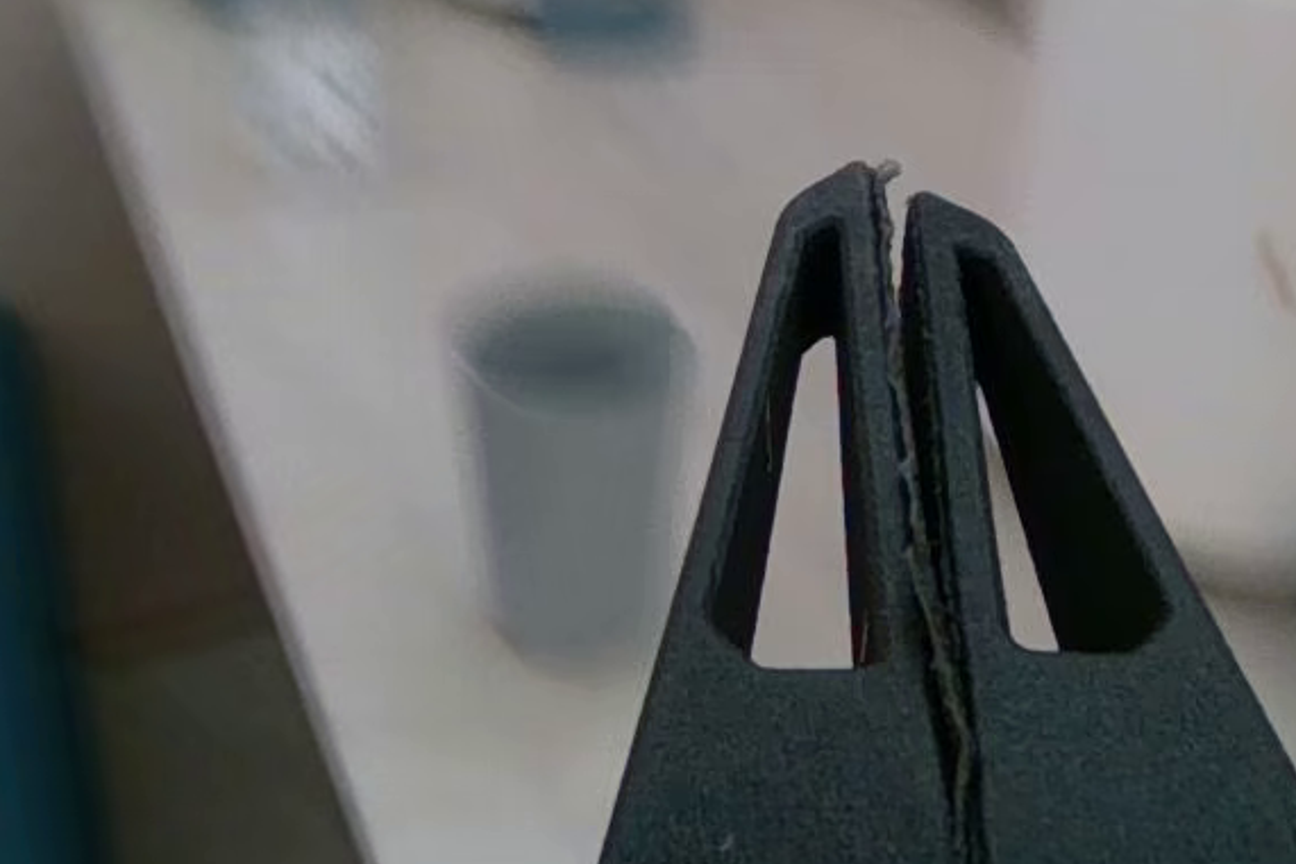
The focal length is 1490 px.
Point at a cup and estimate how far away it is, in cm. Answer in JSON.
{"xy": [575, 350], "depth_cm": 50.8}
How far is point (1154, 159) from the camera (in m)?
0.515
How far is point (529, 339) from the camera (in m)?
0.501
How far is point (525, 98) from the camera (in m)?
1.015
